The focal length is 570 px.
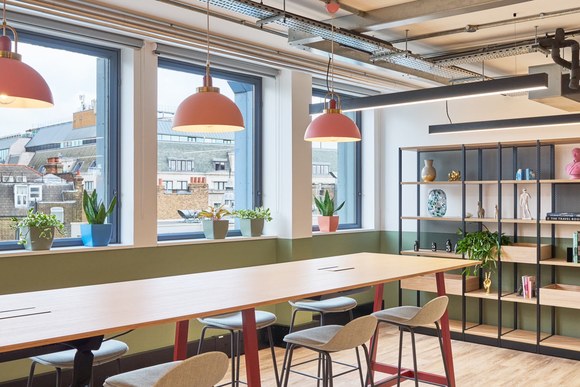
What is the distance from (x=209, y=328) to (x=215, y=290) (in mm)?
2389

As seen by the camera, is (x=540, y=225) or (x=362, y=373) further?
(x=540, y=225)

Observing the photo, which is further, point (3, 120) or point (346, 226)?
point (346, 226)

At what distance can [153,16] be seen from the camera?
428 centimetres

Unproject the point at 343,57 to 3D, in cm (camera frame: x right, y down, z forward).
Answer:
(44, -110, 465)

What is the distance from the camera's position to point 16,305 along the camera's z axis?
8.61ft

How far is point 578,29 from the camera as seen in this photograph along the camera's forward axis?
13.8 ft

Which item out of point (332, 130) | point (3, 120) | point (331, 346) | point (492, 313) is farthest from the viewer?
point (492, 313)

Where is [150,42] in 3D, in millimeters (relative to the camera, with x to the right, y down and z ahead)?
(-1145, -1240, 4834)

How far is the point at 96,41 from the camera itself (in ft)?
14.9

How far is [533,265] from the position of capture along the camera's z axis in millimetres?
5823

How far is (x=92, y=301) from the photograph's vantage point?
268 cm

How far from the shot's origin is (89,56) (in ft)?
15.6

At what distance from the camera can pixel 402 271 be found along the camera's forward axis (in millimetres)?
3611

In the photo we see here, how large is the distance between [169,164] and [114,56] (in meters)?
1.01

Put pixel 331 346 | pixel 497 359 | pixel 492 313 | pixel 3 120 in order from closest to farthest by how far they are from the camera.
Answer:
1. pixel 331 346
2. pixel 3 120
3. pixel 497 359
4. pixel 492 313

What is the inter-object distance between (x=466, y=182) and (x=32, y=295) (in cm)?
438

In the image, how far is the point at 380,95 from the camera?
4.33 metres

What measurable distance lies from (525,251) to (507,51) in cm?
207

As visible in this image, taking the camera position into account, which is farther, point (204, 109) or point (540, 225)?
point (540, 225)

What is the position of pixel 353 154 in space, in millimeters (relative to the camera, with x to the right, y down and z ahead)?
(803, -493, 7180)

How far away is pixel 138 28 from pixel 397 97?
6.29 feet

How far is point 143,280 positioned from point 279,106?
294cm
